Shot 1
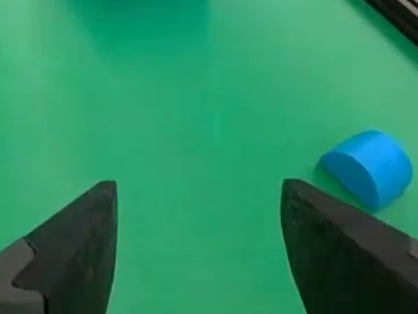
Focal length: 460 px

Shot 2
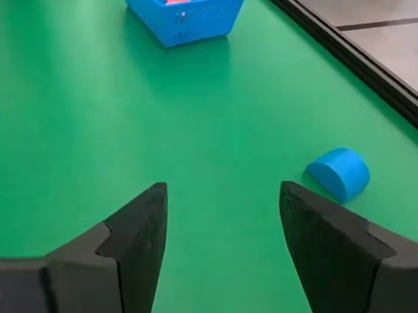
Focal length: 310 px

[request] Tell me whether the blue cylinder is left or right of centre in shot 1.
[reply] right
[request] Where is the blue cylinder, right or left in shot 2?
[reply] right
